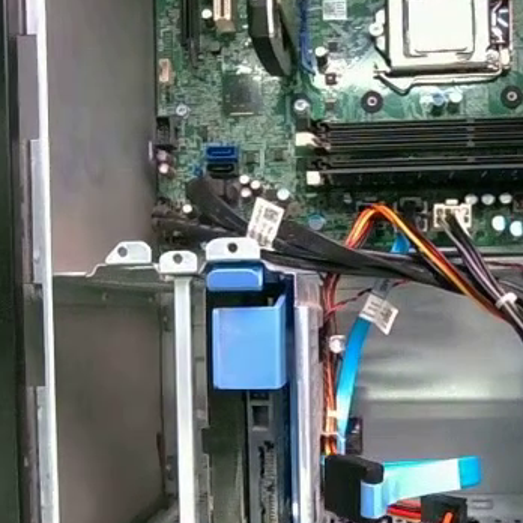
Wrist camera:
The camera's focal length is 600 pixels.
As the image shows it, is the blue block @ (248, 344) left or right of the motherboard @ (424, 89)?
left
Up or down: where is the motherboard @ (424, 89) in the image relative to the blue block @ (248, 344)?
up
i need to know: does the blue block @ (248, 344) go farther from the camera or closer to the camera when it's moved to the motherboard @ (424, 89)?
farther
